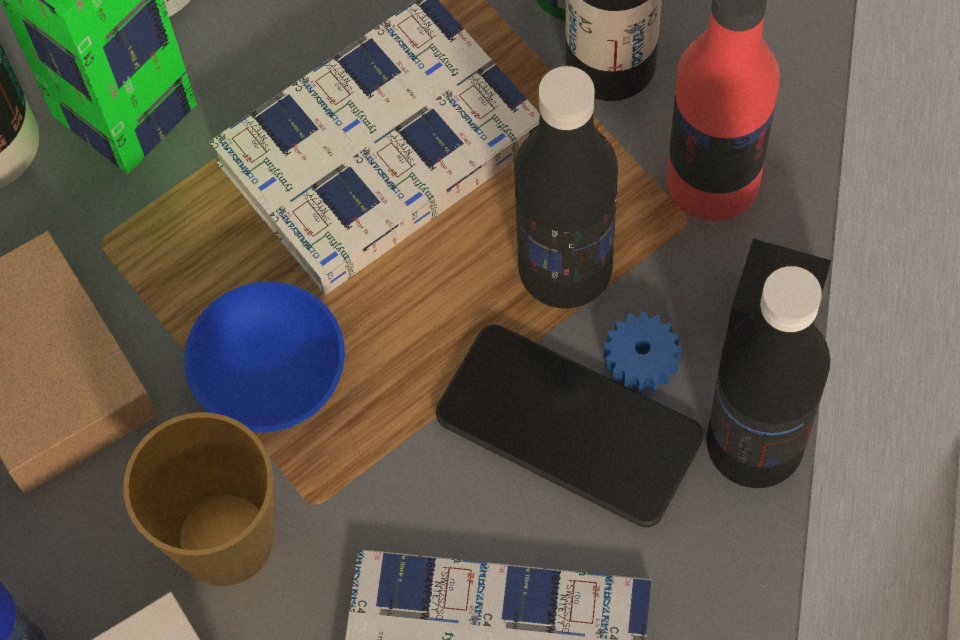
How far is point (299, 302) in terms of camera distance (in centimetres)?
137.7

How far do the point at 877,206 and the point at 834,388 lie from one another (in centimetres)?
22.2

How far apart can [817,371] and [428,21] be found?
0.39m

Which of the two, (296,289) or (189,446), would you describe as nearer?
(189,446)

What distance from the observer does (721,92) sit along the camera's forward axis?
126.9 centimetres

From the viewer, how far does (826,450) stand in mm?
2324

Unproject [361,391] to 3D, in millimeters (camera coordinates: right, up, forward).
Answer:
(-74, -45, 1373)

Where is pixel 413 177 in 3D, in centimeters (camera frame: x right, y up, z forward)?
(-4.2, 9.0, 139.8)

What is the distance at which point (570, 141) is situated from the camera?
121.1 centimetres

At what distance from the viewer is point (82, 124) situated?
1416mm

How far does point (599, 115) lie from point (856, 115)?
1092 mm

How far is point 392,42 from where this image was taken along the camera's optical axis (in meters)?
1.44

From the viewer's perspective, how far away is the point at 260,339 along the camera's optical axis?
4.543ft

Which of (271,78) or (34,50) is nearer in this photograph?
(34,50)

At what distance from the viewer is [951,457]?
2.32m

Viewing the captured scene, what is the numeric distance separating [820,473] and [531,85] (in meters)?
0.97
